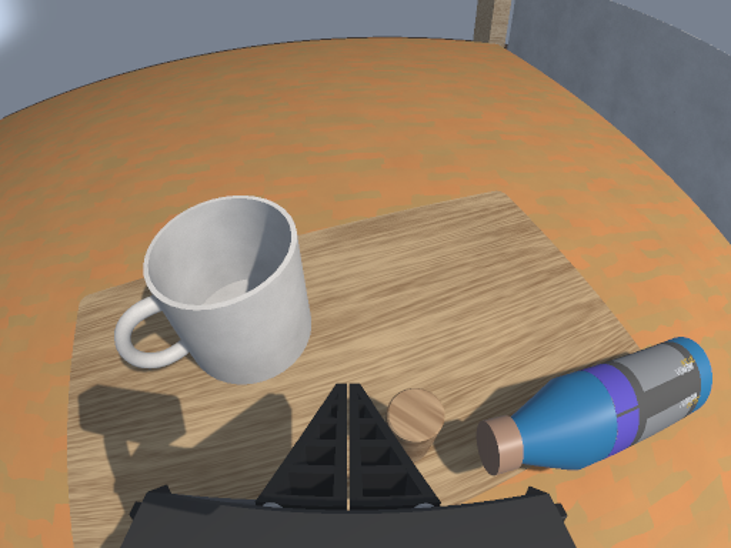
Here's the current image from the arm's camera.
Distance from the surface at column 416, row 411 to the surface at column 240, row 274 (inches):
7
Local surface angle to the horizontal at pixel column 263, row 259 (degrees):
90
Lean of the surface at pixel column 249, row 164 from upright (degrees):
90
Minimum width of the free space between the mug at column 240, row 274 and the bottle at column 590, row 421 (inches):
5
